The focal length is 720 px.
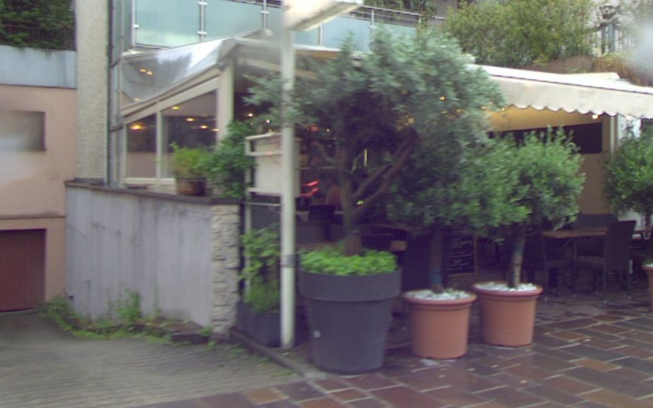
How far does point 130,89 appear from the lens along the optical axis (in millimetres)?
12843

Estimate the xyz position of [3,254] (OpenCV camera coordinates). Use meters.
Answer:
(-8.67, 1.28, 20.05)

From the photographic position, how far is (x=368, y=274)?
10035 mm

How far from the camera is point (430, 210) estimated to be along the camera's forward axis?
208 inches

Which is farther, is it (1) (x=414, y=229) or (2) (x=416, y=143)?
(1) (x=414, y=229)

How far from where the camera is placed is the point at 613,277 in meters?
9.18

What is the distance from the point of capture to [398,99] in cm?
498

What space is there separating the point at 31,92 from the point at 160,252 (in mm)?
13170

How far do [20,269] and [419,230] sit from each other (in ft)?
55.9

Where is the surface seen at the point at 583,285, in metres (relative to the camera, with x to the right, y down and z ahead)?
(3.21, 0.98, 8.93)

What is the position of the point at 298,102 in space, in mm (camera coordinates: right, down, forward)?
(-216, -783, 5755)

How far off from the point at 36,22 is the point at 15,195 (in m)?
4.67

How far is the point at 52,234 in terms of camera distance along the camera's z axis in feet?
66.7

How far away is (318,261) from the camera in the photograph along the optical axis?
17.2 ft

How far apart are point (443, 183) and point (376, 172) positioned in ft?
1.68

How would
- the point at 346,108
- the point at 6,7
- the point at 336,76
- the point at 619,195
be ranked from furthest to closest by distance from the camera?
the point at 6,7
the point at 619,195
the point at 346,108
the point at 336,76

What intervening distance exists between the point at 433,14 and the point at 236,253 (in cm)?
1064

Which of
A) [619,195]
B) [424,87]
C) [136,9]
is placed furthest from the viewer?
[136,9]

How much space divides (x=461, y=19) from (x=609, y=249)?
678 centimetres

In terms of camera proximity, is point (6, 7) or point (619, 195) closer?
point (619, 195)

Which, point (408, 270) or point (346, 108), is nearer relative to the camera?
point (346, 108)

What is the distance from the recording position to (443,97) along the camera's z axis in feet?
16.2

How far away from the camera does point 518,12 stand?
12.0 metres
